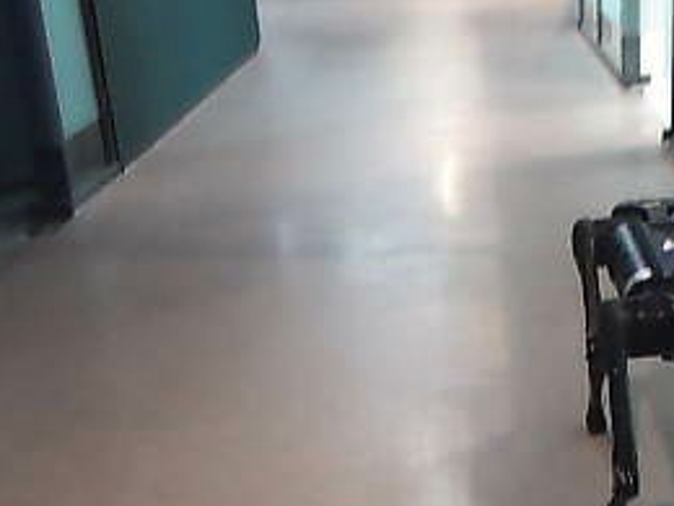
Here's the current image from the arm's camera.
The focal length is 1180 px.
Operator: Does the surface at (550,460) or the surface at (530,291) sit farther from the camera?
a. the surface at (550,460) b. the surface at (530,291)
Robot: b
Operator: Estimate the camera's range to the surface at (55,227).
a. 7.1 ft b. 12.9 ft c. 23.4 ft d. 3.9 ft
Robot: b
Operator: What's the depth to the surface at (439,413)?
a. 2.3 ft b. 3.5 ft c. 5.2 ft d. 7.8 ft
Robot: d
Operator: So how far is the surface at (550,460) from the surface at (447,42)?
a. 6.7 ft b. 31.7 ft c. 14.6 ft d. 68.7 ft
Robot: c
